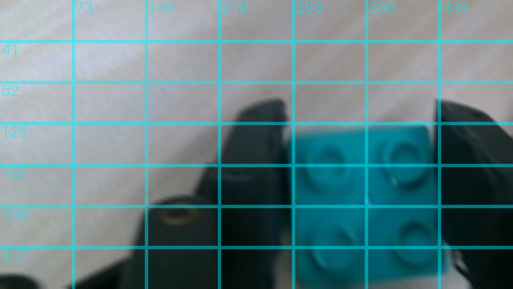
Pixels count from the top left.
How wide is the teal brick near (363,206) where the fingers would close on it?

roughly 2.8 centimeters

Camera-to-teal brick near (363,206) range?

roughly 8.9 centimeters

